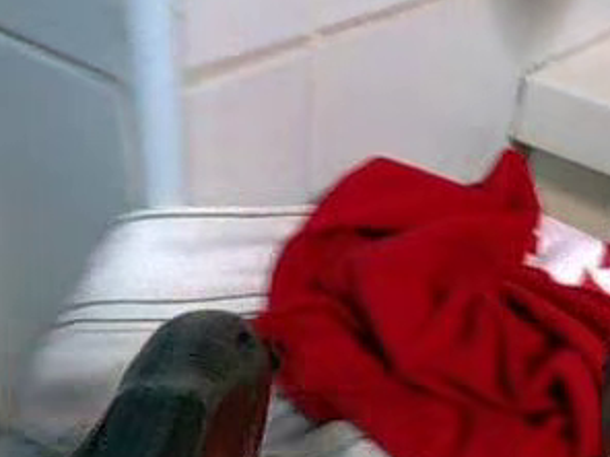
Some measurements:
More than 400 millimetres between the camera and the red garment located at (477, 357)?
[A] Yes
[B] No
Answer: B
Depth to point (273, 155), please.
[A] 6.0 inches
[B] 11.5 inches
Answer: B
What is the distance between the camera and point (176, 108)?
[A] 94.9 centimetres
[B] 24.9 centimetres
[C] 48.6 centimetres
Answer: B
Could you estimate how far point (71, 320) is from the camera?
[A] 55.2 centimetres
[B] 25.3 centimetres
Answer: B
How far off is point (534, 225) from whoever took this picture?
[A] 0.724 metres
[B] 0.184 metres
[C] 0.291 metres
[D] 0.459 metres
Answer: C
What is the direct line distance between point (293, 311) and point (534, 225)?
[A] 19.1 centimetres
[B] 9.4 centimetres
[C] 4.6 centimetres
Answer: B
